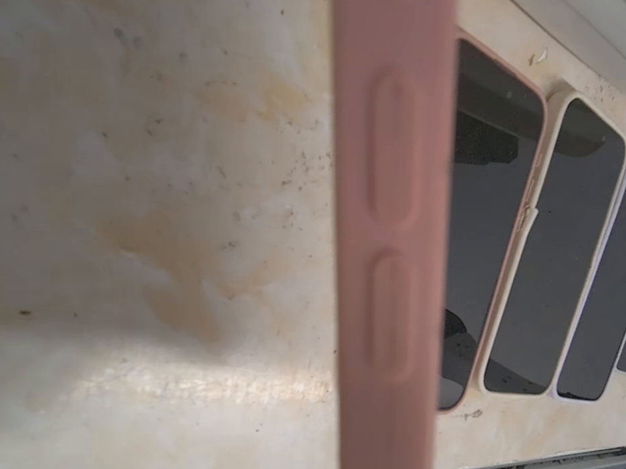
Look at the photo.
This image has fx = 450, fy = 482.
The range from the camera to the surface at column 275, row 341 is 168 millimetres.
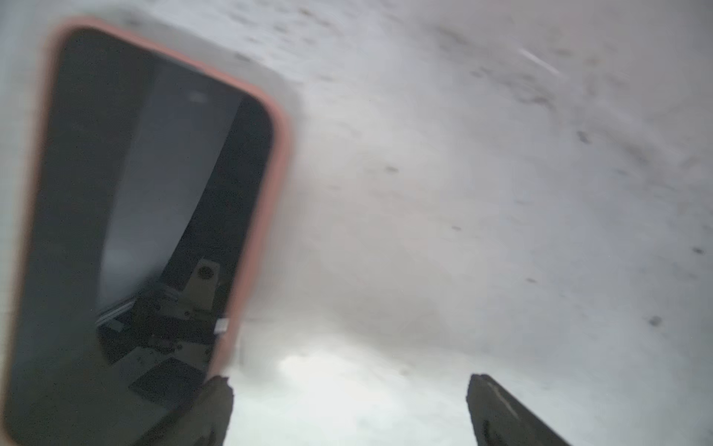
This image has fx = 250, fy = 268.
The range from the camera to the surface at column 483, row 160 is 93 millimetres.
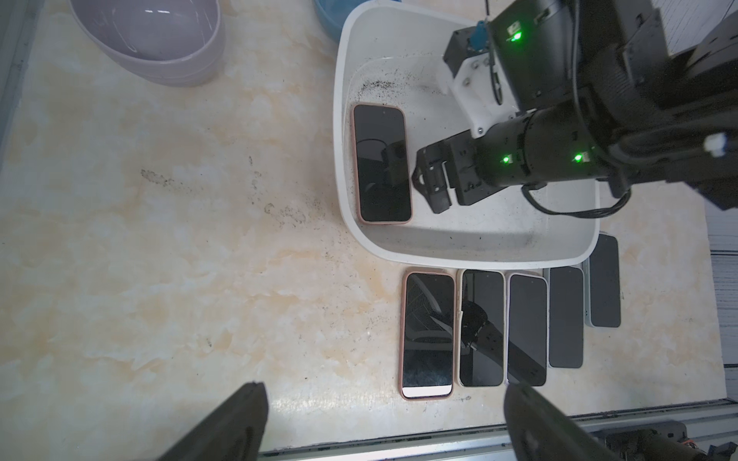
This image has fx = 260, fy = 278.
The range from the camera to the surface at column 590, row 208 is 335 millimetres.
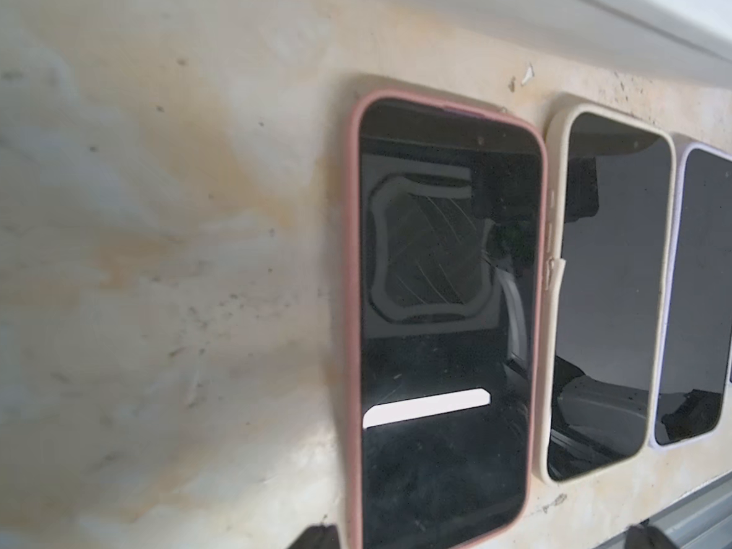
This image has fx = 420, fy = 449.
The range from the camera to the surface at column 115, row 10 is 109 millimetres.
